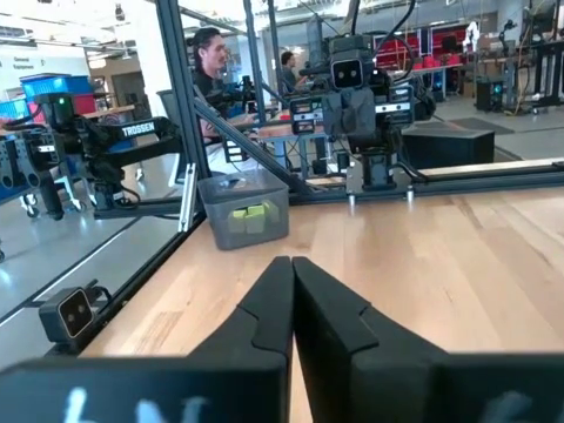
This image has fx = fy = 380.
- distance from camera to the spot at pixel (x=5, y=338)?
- about 1.92 m
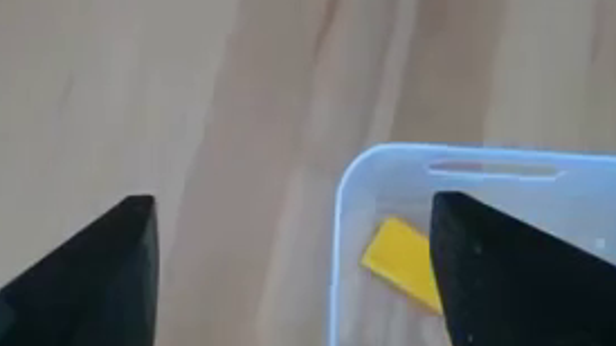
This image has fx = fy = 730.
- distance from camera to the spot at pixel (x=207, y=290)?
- about 0.36 m
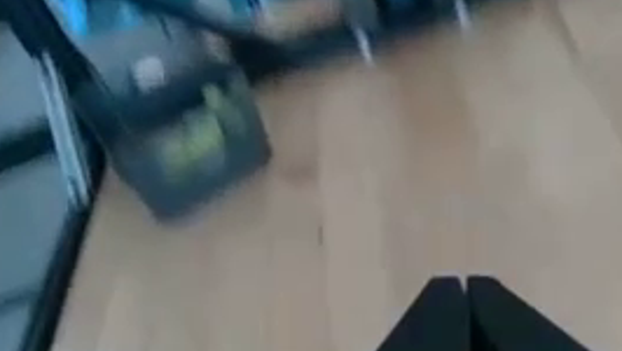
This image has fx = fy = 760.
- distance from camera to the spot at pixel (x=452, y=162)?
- about 0.60 m
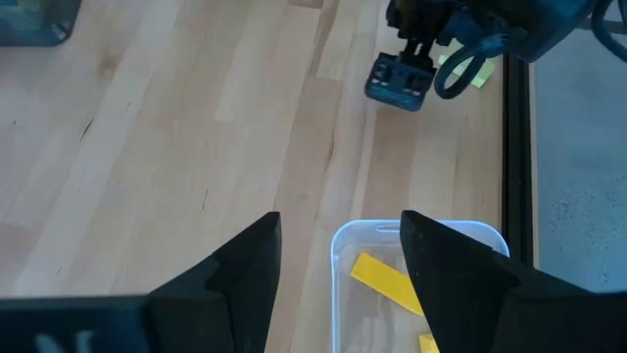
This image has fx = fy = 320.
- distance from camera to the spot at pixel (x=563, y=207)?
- about 1.15 m
